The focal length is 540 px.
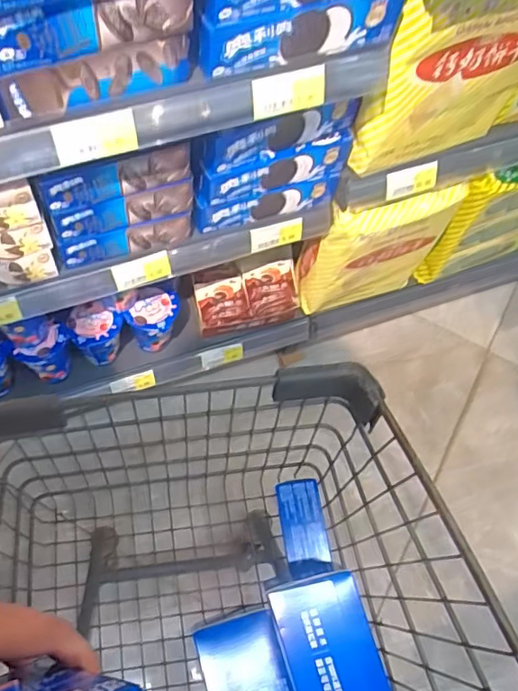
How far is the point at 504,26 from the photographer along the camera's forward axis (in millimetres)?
719

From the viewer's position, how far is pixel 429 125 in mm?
807

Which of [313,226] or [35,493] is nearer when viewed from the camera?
[35,493]

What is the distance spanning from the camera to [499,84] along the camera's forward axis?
2.655 feet

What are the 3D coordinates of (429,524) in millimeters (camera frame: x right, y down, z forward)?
(339, 370, 1100)

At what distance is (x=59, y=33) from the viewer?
1.613 ft

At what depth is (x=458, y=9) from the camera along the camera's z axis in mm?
669

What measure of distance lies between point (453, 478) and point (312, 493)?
2.176ft

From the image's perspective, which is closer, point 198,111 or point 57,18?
point 57,18

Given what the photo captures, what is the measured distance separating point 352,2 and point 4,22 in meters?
0.341

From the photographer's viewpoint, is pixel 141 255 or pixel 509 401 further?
pixel 509 401

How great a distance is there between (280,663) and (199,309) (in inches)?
25.22

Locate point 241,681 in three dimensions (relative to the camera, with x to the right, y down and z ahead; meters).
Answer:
(-0.017, 0.337, 0.500)

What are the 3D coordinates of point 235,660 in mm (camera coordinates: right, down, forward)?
(-24, 322, 511)

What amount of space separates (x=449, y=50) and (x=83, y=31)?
43.8 centimetres

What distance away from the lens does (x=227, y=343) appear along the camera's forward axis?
106.1 cm

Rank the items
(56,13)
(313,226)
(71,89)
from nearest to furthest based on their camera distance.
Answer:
(56,13), (71,89), (313,226)

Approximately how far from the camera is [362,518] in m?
1.073

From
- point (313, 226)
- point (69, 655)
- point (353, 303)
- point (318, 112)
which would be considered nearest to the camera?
point (69, 655)

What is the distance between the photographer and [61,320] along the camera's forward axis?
0.892 m

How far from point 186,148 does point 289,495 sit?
1.433 ft

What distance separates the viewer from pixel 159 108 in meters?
0.602

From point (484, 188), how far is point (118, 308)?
2.056 ft
